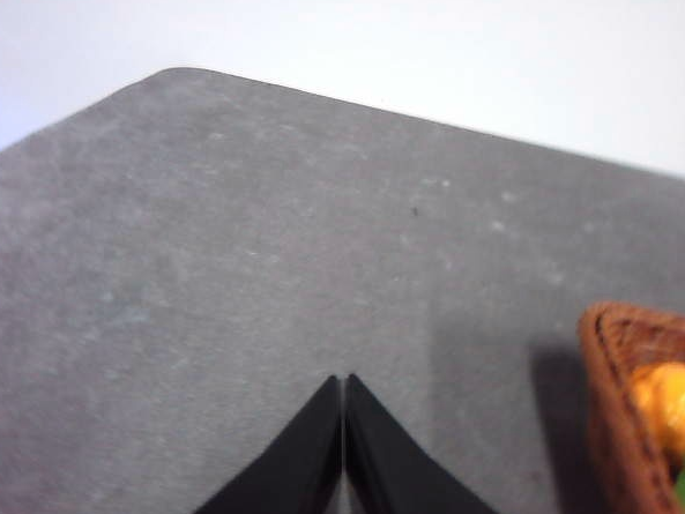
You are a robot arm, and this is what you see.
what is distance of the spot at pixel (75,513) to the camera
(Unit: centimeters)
20.8
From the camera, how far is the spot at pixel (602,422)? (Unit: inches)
9.6
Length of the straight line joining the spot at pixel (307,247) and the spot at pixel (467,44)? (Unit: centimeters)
42.7
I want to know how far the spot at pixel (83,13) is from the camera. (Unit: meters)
0.723
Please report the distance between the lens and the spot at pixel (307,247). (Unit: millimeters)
402
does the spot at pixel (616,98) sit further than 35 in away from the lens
No
